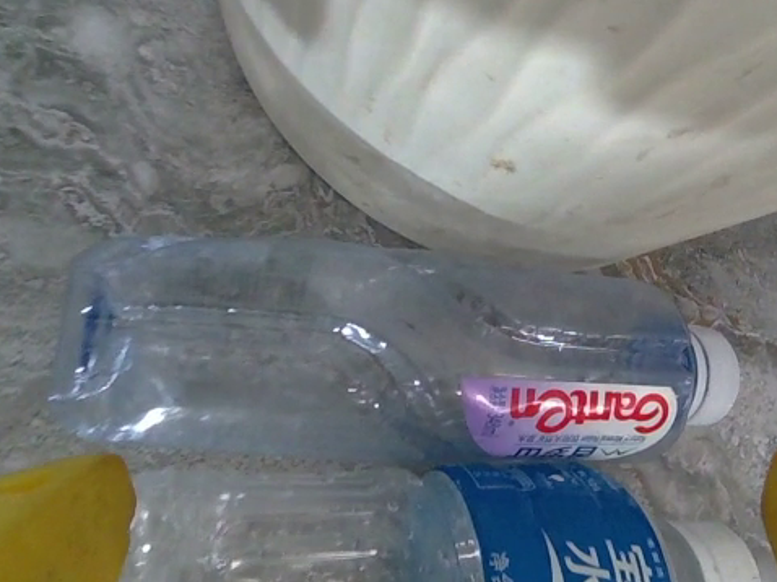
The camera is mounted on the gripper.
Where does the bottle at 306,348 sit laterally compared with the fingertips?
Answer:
left 31 mm
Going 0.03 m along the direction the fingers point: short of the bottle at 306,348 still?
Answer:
yes
